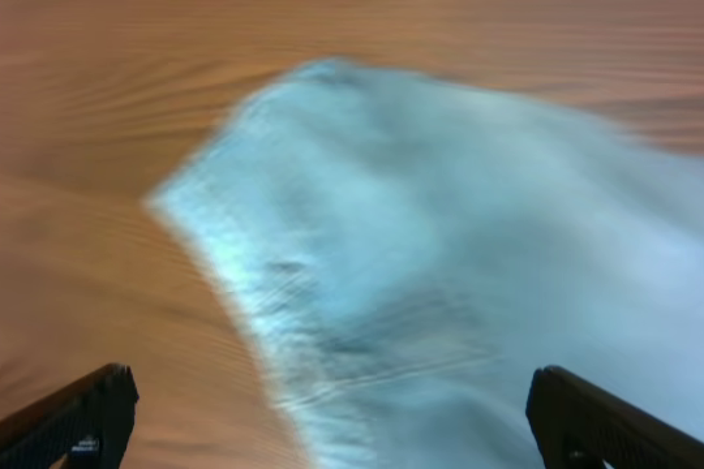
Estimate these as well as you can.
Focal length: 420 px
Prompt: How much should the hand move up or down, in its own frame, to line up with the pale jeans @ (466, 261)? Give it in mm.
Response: Down by 52 mm

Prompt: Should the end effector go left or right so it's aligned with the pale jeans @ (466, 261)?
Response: Right

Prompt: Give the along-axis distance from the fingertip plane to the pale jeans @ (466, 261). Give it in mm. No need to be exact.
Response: Approx. 157 mm

